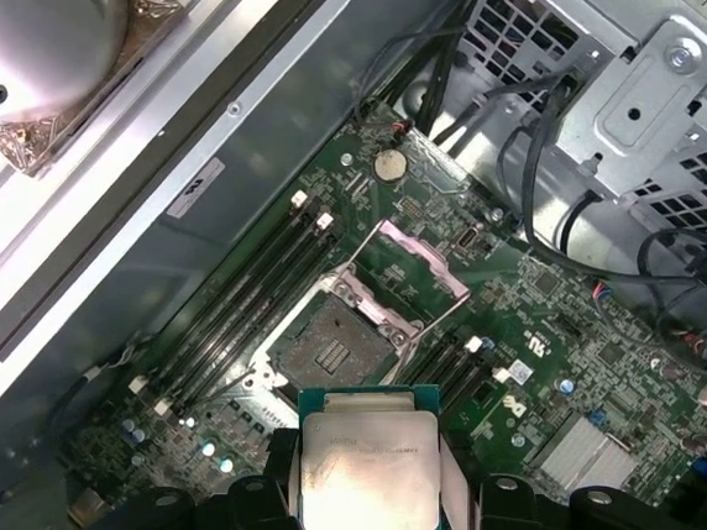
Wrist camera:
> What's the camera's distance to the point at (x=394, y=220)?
309 mm.
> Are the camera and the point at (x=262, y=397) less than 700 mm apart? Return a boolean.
True
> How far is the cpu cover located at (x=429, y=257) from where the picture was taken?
308 mm.
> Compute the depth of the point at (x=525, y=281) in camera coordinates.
309 mm.
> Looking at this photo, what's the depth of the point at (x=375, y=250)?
308 mm.
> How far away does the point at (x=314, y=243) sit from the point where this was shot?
305 mm.
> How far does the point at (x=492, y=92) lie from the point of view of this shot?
321 mm.
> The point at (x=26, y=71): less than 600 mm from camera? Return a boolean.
True
